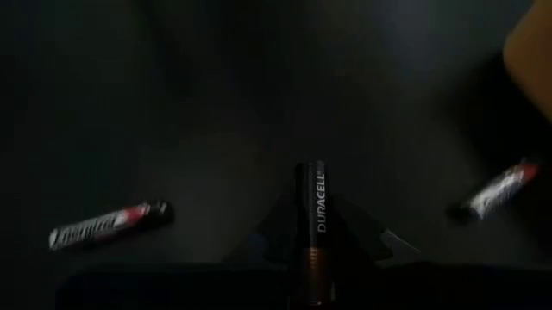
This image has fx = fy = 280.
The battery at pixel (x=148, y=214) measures 1.0 centimetres across.
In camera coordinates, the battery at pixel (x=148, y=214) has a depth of 11.9 centimetres.
